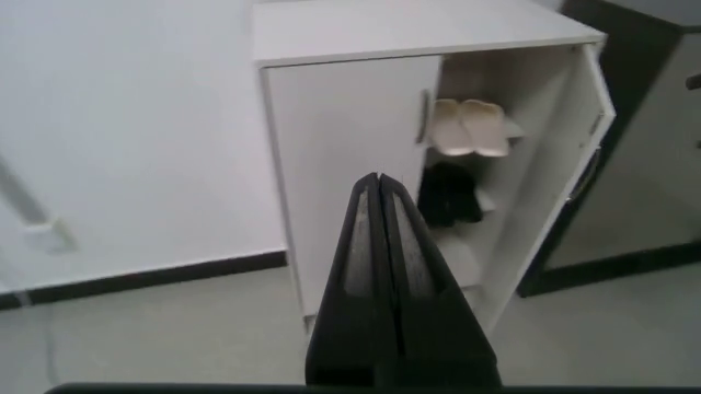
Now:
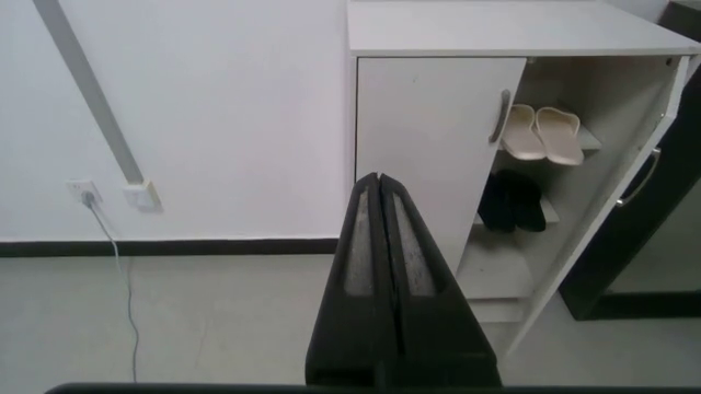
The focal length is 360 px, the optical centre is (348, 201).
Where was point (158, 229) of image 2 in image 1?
[76, 269]
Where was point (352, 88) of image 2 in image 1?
[261, 101]
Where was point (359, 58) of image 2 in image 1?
[266, 68]
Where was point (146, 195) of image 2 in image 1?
[53, 234]
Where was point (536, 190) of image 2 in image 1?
[470, 181]
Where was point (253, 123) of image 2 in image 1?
[168, 142]
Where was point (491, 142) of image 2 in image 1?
[417, 143]
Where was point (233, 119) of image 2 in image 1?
[145, 140]
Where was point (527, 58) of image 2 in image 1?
[441, 55]
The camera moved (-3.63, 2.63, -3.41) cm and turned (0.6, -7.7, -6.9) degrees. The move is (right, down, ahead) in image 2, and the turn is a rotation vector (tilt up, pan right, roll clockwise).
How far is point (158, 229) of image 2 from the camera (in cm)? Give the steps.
Match in image 1: (76, 269)
Lens distortion: small
Corrected for the turn = (76, 269) rotated by (-0.6, 7.7, 6.9) degrees = (139, 239)
Disparity in x = 139 − 158 = -19 px
Pixels from centre = 139 − 348 = -209 px
Depth = (focal length × move right − pixels from centre × move ahead) / disparity = (360 × (-3.63) − (-209) × (-3.41)) / (-19) = (-1306.8 − 712.69) / (-19) = -2019.49 / (-19) = 106.3 cm
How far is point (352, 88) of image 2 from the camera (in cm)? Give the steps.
Match in image 1: (261, 101)
Lens distortion: small
Corrected for the turn = (261, 101) rotated by (-0.6, 7.7, 6.9) degrees = (323, 100)
Disparity in x = 323 − 352 = -29 px
Pixels from centre = 323 − 348 = -25 px
Depth = (focal length × move right − pixels from centre × move ahead) / disparity = (360 × (-3.63) − (-25) × (-3.41)) / (-29) = (-1306.8 − 85.25) / (-29) = -1392.05 / (-29) = 48.0 cm
